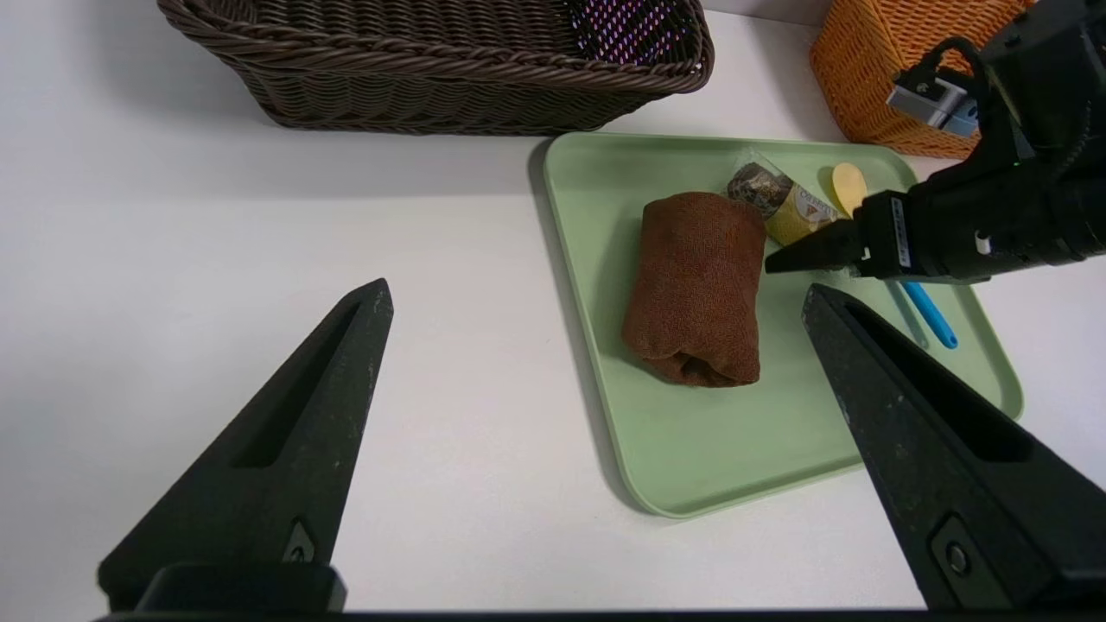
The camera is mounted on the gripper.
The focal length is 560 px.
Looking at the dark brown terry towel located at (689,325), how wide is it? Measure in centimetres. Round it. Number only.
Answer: 7
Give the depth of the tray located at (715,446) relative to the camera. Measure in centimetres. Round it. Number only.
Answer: 35
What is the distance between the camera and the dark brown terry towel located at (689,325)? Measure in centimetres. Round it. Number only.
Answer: 32
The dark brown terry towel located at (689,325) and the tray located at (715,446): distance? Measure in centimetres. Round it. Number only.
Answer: 9
